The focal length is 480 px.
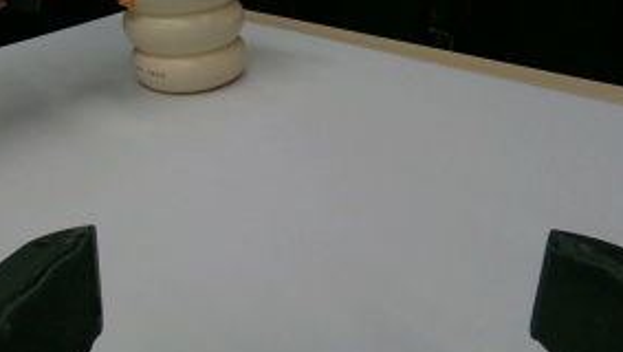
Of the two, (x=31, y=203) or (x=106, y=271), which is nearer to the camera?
(x=106, y=271)

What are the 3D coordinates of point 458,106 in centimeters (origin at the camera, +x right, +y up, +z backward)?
(11.1, 5.2, -38.0)

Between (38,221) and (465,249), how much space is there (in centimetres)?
23.6

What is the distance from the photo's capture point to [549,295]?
8.8cm

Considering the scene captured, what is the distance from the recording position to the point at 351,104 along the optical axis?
386 millimetres

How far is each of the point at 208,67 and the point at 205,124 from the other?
0.208ft

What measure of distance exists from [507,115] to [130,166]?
0.27 m

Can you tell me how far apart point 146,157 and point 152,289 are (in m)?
0.13

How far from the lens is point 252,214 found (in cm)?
26.9

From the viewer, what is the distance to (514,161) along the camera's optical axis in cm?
31.4

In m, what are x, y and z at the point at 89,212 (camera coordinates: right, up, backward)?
(-0.131, -0.021, -0.270)

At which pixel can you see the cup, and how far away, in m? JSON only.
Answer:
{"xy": [181, 20], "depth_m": 0.372}

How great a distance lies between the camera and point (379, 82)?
1.379ft

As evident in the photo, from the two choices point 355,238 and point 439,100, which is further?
point 439,100

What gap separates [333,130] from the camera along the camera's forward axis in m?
0.35

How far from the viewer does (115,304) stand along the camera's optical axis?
0.21 metres

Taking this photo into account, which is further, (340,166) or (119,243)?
(340,166)

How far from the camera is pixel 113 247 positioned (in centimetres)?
24.5
